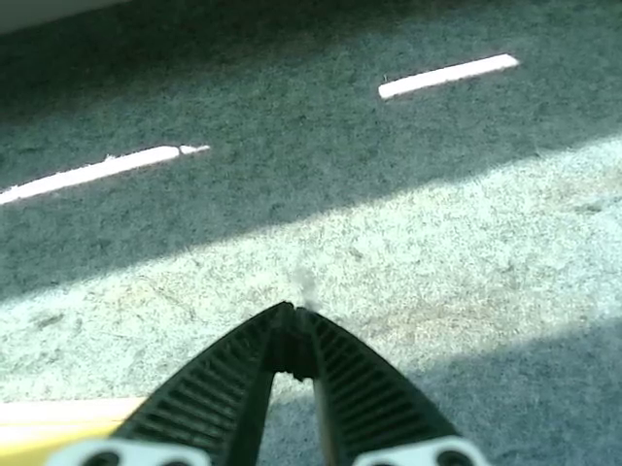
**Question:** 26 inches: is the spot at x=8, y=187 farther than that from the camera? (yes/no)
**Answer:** No

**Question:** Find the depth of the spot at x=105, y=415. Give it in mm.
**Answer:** 199 millimeters

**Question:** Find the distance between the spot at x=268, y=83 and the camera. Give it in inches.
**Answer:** 11.4 inches

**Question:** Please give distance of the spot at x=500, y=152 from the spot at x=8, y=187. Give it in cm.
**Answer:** 29.6 centimeters

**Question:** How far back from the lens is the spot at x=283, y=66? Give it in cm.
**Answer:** 29.5 centimeters

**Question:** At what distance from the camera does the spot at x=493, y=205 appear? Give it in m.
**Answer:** 0.232 meters

